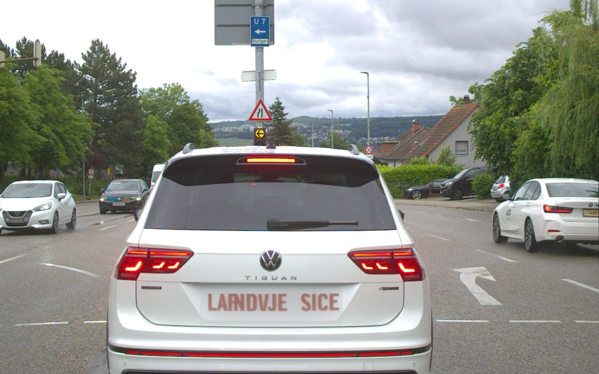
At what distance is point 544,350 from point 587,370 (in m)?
0.90

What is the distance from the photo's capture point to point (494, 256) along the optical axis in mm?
19735

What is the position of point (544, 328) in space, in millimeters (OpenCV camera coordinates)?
(2440, 1432, 10573)

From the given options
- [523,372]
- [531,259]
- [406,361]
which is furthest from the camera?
[531,259]

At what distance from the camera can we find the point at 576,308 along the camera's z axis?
12.1m

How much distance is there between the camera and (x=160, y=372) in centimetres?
539

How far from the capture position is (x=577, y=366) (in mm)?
8592

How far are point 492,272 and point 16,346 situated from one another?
885 cm

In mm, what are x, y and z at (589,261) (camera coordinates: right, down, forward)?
(5161, 1365, 18888)

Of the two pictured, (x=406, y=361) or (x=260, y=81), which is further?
(x=260, y=81)

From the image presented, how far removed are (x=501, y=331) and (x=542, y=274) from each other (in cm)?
624

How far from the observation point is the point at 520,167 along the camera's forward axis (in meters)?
48.2

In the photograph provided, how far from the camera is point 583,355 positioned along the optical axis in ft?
29.6

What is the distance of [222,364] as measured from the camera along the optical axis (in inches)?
210

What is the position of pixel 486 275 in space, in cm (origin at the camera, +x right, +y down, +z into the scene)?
(280, 136, 1584)

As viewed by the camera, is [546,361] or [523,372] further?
[546,361]

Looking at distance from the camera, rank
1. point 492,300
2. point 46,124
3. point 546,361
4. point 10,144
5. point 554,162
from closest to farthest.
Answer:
point 546,361 → point 492,300 → point 554,162 → point 10,144 → point 46,124

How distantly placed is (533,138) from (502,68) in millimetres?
7505

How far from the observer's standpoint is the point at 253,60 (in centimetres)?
3530

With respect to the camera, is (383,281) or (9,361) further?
(9,361)

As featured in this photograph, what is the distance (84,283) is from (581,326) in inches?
278

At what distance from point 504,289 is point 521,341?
4220 mm

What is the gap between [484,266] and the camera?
17.4m
